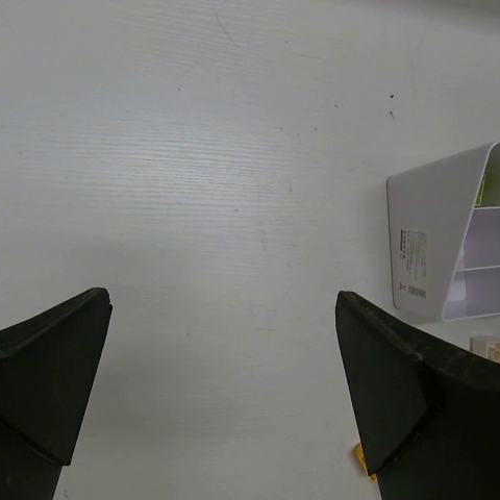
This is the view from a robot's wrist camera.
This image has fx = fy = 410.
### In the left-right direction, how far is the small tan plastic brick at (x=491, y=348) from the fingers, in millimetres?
282 mm right

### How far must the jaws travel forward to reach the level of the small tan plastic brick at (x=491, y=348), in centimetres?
12 cm

